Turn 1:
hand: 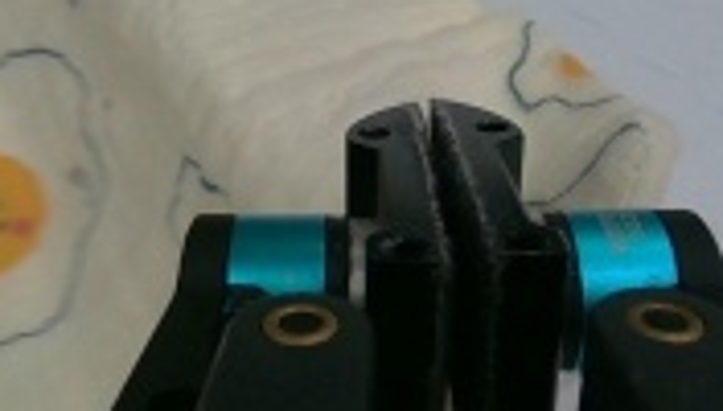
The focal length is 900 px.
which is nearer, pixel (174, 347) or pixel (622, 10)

Pixel (174, 347)

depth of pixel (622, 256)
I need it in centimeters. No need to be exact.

8 cm

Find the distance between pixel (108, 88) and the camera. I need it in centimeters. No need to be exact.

20 cm

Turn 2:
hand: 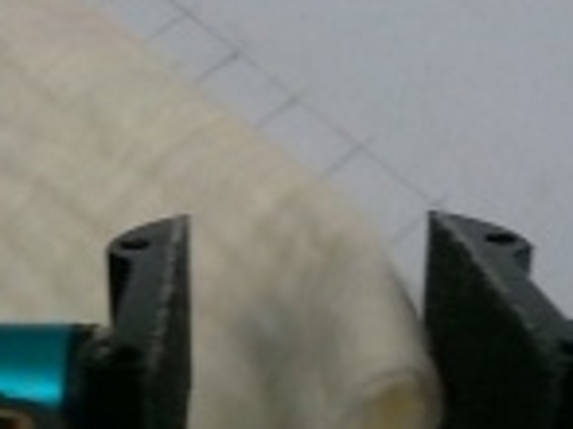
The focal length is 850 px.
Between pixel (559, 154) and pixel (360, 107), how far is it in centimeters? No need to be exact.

4 cm

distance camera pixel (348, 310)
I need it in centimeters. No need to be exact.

10 cm

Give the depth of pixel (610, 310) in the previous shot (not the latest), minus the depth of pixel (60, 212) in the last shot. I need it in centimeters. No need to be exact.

-8 cm

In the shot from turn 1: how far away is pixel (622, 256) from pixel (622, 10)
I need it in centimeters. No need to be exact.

14 cm

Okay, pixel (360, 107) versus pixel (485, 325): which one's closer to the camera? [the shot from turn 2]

Pixel (485, 325)

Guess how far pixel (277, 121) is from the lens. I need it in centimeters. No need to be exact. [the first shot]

18 cm

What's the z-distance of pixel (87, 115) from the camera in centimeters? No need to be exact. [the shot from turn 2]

16 cm

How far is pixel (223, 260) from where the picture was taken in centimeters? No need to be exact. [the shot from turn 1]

8 cm

